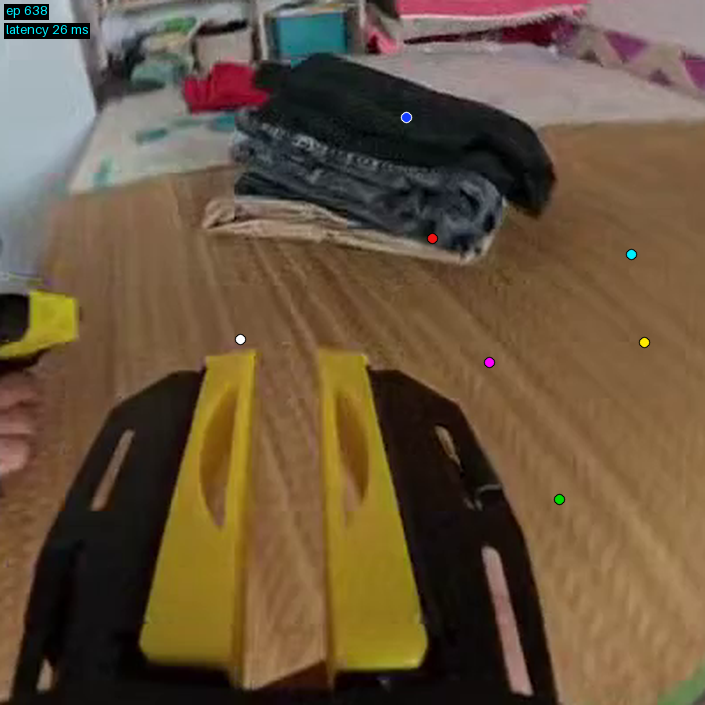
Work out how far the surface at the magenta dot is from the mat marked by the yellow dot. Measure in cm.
Approx. 20.1 centimeters.
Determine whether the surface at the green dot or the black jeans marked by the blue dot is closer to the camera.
The surface at the green dot.
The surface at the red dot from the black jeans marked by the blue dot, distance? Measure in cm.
Approx. 16.3 centimeters.
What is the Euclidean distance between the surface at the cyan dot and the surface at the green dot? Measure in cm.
Approx. 46.2 centimeters.
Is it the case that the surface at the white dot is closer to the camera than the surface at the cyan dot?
Yes.
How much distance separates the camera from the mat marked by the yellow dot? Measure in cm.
Approx. 54.1 centimeters.
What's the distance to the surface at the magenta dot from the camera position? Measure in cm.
Approx. 52.2 centimeters.
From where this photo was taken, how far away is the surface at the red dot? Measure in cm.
Approx. 65.6 centimeters.
